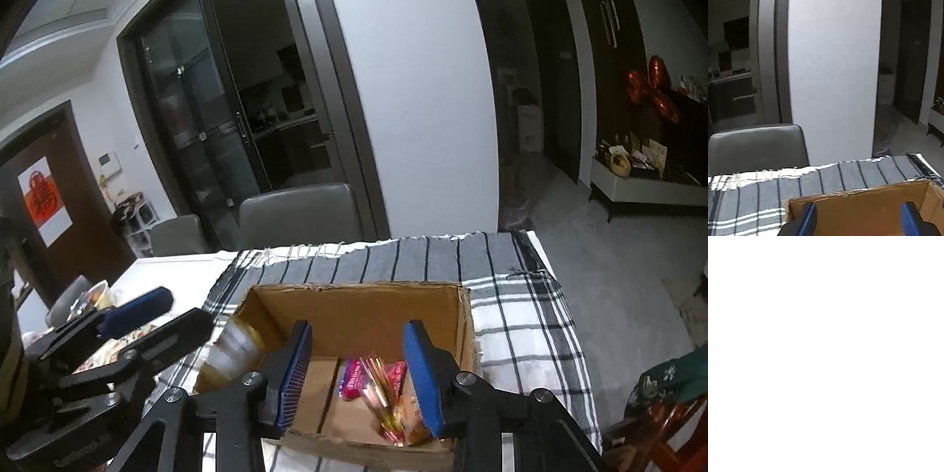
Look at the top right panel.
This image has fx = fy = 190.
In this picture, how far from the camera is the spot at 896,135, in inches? approx. 91.7 inches
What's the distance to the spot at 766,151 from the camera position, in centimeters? approx. 61.1 centimeters
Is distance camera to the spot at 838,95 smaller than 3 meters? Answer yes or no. yes
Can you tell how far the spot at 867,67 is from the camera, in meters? approx. 1.256 meters
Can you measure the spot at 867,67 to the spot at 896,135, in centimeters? approx. 136.8 centimeters
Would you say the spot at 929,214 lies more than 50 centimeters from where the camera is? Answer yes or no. no
